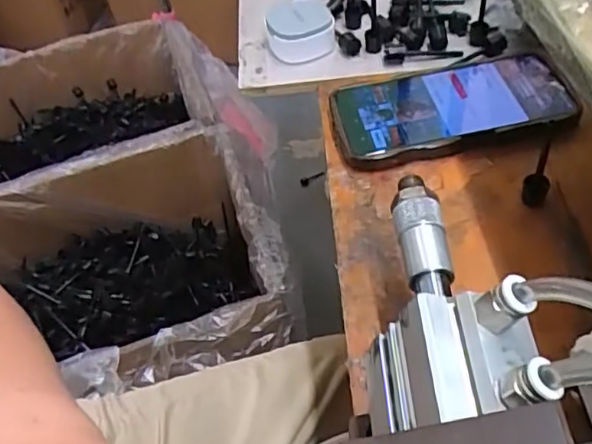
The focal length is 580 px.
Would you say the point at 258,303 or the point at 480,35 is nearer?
the point at 480,35

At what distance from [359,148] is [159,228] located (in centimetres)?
58.3

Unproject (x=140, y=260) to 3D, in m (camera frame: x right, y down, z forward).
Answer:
(-0.230, 0.057, 0.878)

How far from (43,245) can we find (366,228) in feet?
2.120

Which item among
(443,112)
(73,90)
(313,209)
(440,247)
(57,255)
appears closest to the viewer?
(440,247)

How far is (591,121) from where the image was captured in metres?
0.382

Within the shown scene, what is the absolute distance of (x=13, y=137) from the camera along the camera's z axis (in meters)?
1.089

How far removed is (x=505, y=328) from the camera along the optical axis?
21.3 cm

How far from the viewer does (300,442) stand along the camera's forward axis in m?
0.456

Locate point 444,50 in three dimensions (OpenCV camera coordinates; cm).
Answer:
(11.9, -13.7, 46.0)

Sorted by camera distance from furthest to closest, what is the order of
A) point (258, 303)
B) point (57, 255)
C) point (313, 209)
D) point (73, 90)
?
point (313, 209) → point (73, 90) → point (57, 255) → point (258, 303)

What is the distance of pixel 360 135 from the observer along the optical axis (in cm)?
39.4

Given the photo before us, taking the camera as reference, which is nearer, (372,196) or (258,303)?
(372,196)

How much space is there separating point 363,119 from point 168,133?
49.2 centimetres

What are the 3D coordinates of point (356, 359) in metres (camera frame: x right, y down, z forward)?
(0.032, 0.073, 0.309)

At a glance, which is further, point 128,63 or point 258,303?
point 128,63

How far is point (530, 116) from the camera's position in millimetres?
391

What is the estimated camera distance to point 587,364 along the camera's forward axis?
0.584ft

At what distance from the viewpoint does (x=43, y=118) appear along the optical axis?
1.059m

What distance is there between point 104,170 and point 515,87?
0.594 m

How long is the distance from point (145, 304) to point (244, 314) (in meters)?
0.229

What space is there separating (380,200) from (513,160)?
93 mm

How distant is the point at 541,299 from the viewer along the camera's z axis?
196mm
